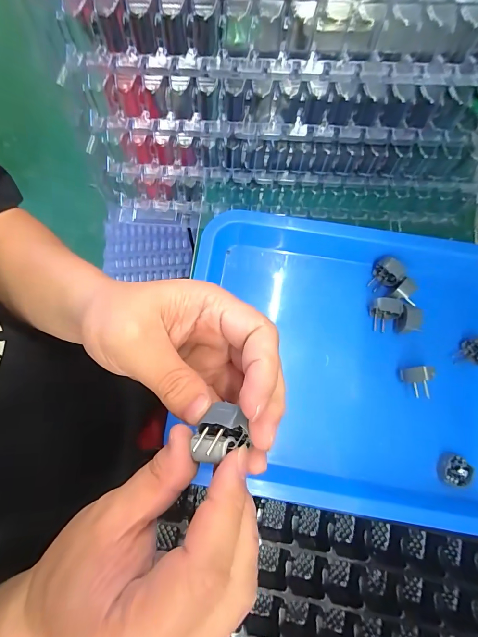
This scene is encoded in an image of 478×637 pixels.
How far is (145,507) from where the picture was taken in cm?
14.3

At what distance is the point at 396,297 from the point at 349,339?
0.189ft

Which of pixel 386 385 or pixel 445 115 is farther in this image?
pixel 386 385

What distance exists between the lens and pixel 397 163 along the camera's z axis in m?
0.310

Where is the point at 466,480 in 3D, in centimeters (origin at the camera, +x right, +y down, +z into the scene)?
(20.7, 15.1, 30.8)

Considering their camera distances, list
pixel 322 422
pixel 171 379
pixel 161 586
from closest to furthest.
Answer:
pixel 161 586
pixel 171 379
pixel 322 422

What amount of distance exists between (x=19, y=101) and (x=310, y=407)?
1.876m

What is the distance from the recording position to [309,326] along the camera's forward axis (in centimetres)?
34.9

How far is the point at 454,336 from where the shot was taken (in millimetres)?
348

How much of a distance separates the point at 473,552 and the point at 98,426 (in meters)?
0.350

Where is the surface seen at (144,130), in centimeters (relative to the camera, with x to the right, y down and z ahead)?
(-7.5, -14.5, 27.0)

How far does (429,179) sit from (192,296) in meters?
0.265

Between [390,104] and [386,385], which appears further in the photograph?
[386,385]

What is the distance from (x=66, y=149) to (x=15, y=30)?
1.368 ft

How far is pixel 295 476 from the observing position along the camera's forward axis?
1.013ft

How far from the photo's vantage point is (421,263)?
1.135ft

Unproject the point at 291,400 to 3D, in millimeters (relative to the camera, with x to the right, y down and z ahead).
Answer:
(51, 85, 334)

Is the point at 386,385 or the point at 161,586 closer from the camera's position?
the point at 161,586

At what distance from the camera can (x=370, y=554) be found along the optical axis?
0.279 m

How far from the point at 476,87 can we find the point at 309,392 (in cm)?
26.4

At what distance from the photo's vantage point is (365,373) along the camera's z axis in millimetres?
339

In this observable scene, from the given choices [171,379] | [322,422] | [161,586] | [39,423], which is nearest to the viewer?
[161,586]

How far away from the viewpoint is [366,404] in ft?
1.094
